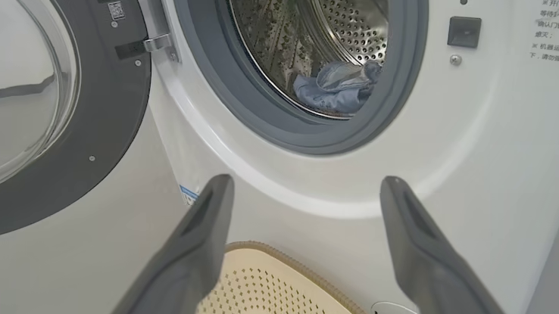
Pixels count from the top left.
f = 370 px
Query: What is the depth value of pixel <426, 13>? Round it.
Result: 0.28 m.
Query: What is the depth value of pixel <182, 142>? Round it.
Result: 0.62 m.
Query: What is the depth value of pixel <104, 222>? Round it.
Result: 0.88 m.
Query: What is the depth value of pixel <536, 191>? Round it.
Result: 0.27 m.
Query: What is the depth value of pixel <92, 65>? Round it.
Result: 0.48 m.
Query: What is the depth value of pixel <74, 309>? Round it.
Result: 0.67 m.
